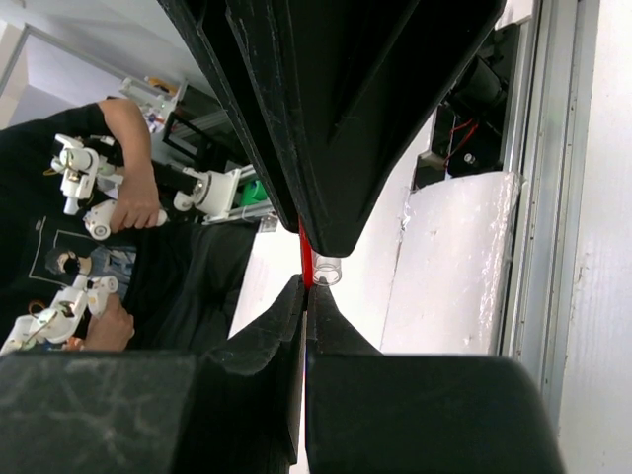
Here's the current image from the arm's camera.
I need to know: is the spot at pixel (273, 118) nearer the camera than the spot at pixel (311, 253) is?
A: Yes
B: No
Answer: A
camera to the spot at pixel (74, 47) distance pls
A: 2.7 m
B: 5.5 m
Answer: A
Report the depth value at the spot at pixel (106, 25).
A: 1.5 m
B: 2.6 m
Answer: B
